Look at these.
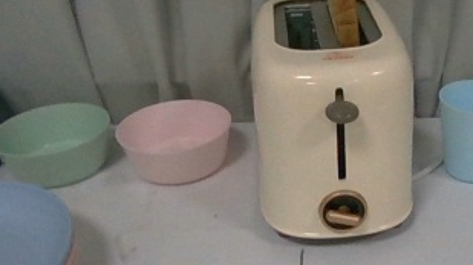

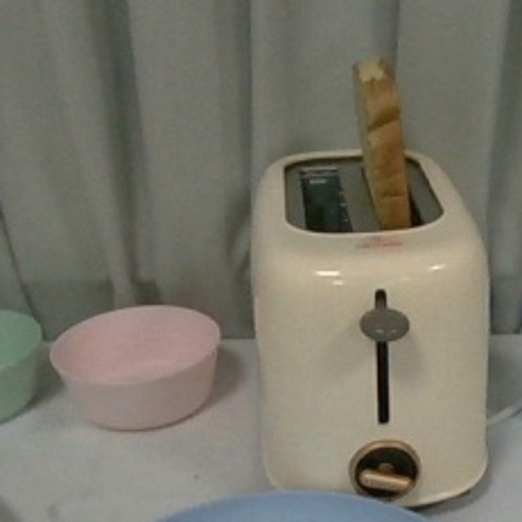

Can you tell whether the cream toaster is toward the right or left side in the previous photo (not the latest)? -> right
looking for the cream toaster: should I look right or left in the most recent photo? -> right
